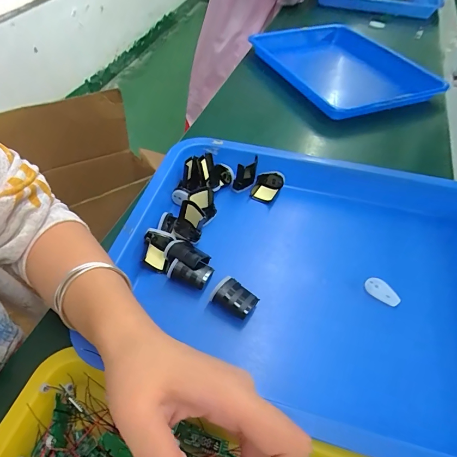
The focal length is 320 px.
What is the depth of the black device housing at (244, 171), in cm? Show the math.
Opposite edges: (255, 155), (246, 188)
Actual size ≈ 4.5 cm
Size in pixels = √((255 - 246)² + (188 - 155)²) = 34 px
Distance from the camera = focal length × actual size / size in pixels = 320 × 4.5 / 34 = 42.4 cm
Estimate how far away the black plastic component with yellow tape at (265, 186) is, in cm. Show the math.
Opposite edges: (274, 172), (260, 202)
Actual size ≈ 4.4 cm
Size in pixels = √((274 - 260)² + (202 - 172)²) = 33 px
Distance from the camera = focal length × actual size / size in pixels = 320 × 4.4 / 33 = 42.7 cm
